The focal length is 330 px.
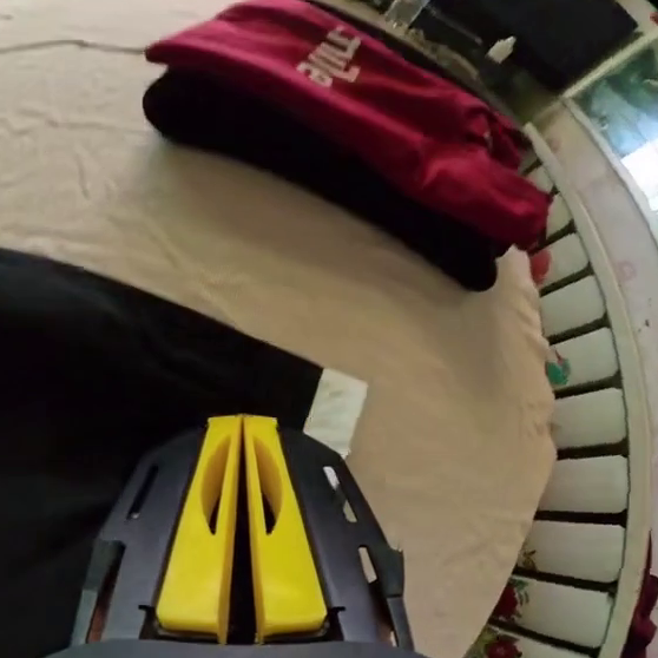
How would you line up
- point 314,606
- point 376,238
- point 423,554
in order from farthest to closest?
point 376,238, point 423,554, point 314,606

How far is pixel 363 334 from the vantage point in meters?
0.243

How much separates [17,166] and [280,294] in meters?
0.224

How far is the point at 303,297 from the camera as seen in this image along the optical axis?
0.750 ft

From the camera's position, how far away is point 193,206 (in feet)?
0.710

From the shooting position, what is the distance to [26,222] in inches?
6.10

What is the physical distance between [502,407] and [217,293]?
0.281 metres

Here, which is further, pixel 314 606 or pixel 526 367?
pixel 526 367

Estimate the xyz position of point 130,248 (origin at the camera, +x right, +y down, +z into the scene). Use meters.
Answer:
(-0.118, -0.057, 0.182)

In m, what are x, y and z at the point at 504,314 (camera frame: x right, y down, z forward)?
(0.200, -0.027, 0.367)

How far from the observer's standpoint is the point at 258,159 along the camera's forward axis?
252 millimetres

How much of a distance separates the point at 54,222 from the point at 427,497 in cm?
32.2

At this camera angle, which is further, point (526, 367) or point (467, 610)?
point (526, 367)

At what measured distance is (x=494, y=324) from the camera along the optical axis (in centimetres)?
34.7

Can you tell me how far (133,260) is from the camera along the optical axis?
7.09 inches

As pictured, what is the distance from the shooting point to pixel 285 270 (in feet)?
0.756

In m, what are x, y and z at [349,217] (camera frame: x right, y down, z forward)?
(0.020, -0.095, 0.286)

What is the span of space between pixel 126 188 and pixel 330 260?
6.10 inches

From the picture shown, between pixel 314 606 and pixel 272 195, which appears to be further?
pixel 272 195

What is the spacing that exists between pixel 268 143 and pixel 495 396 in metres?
0.291

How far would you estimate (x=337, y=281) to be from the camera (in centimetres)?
25.0

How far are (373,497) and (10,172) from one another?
0.351 meters

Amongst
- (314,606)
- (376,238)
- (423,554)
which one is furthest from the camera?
(376,238)
